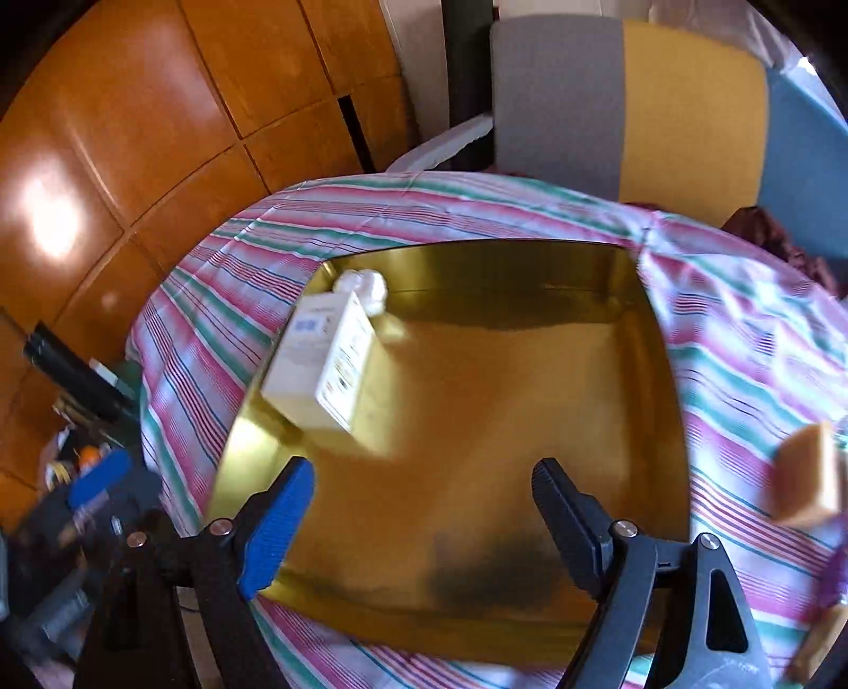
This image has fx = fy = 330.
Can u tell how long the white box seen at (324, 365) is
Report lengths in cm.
Roughly 10.8 centimetres.
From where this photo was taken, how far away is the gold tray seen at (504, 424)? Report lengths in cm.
Roughly 21.3 centimetres.
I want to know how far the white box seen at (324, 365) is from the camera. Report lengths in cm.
Roughly 20.9 centimetres.
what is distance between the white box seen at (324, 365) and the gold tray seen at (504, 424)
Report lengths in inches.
Roughly 5.0 inches.
